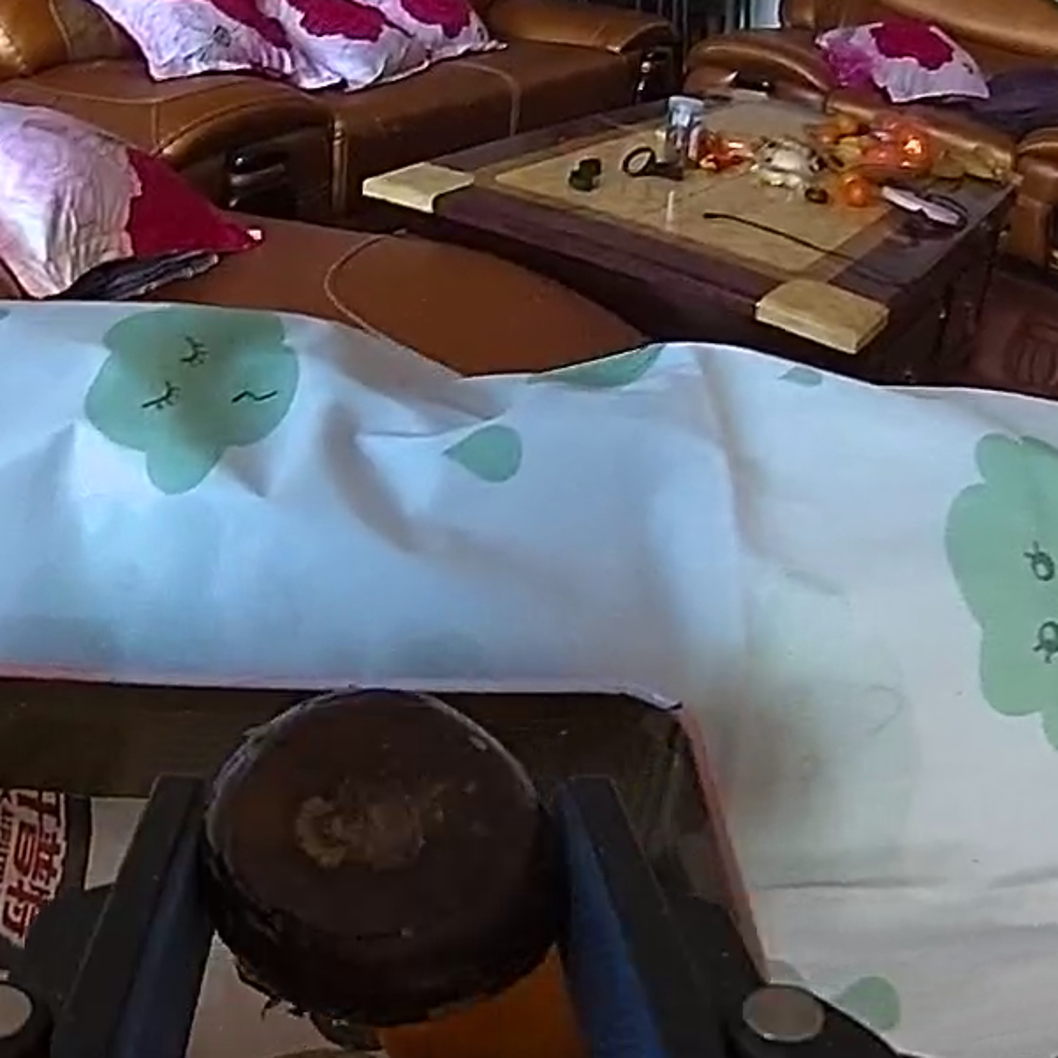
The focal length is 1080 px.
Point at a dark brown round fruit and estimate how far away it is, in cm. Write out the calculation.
Pixel: (377, 837)
Edges: (213, 912), (536, 797)
Size in pixels = sqrt((536 - 213)^2 + (912 - 797)^2) = 343 px
Physical size ≈ 3.5 cm
Depth = focal length * physical size / size in pixels = 1080 * 3.5 / 343 = 11.0 cm
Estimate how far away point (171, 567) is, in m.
0.20
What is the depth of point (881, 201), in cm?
165.0
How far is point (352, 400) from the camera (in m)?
0.21
